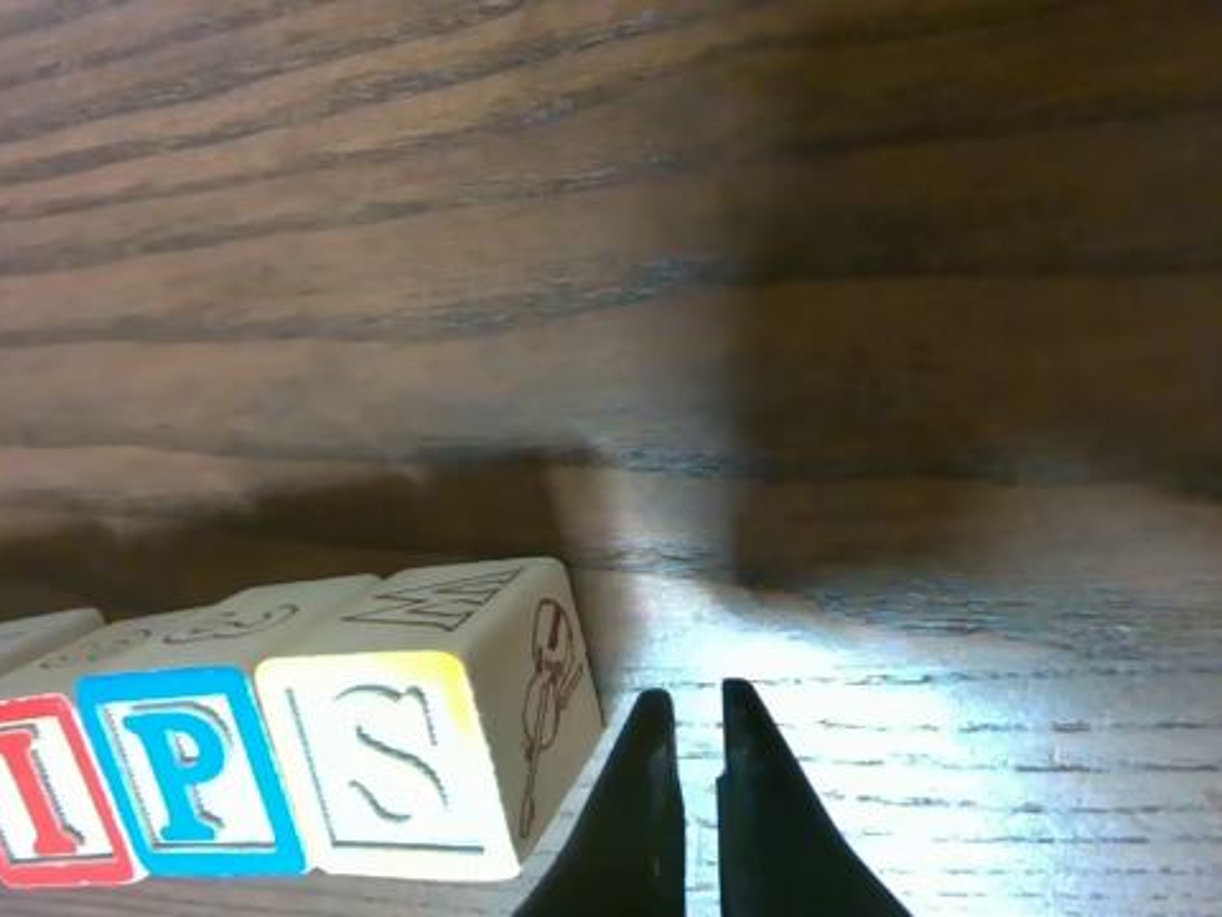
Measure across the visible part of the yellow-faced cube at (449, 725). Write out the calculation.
Real span ≈ 4.0 cm
Opposite edges: (280, 762), (594, 695)
Span in pixels = √((594 - 280)² + (762 - 695)²) = 321 px
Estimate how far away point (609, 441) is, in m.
0.113
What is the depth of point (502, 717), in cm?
9.6
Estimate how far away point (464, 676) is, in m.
0.092
